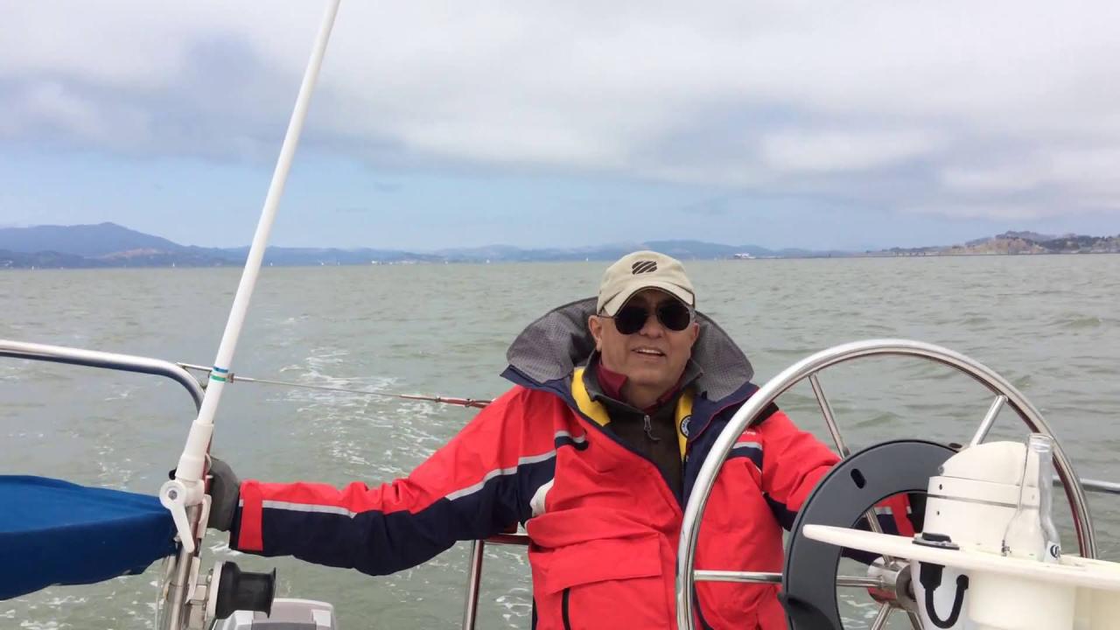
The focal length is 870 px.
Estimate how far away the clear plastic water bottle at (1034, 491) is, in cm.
93.9
